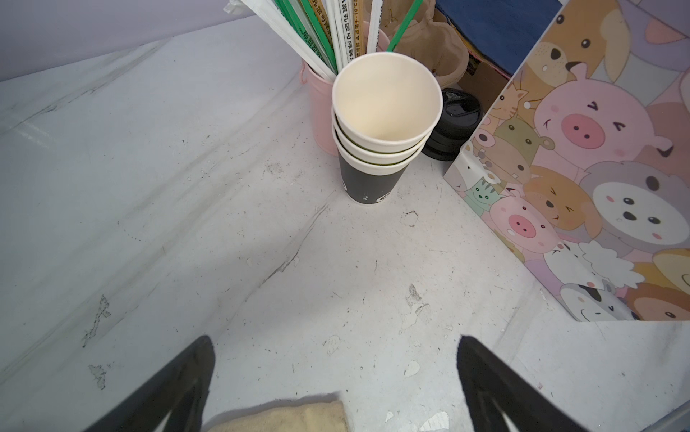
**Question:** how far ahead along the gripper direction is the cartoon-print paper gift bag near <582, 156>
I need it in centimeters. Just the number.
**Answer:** 11.8

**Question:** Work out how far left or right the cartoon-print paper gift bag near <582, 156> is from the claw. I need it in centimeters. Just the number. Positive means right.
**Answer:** +18.3

